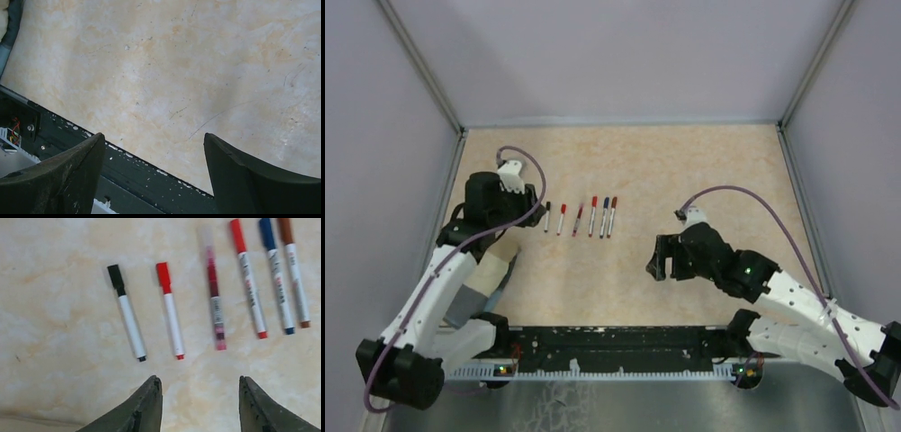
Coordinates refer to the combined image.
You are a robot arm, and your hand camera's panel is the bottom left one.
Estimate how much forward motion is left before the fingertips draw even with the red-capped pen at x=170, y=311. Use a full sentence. Depth-wise, along the approach, the red-capped pen at x=170, y=311 lies in front of the fingers by 0.156 m.
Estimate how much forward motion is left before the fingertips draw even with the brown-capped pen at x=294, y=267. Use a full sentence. Depth-wise, along the approach, the brown-capped pen at x=294, y=267 lies in front of the fingers by 0.216 m.
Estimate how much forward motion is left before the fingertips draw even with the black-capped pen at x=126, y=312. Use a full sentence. Depth-wise, along the approach, the black-capped pen at x=126, y=312 lies in front of the fingers by 0.149 m.
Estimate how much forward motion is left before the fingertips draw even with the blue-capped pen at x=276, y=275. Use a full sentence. Depth-wise, along the approach, the blue-capped pen at x=276, y=275 lies in front of the fingers by 0.206 m.
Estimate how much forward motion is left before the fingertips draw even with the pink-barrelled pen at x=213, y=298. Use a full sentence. Depth-wise, along the approach, the pink-barrelled pen at x=213, y=298 lies in front of the fingers by 0.173 m.
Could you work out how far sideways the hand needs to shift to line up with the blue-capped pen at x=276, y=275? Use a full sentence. The left-right offset of the blue-capped pen at x=276, y=275 with respect to the end effector is 0.084 m right.
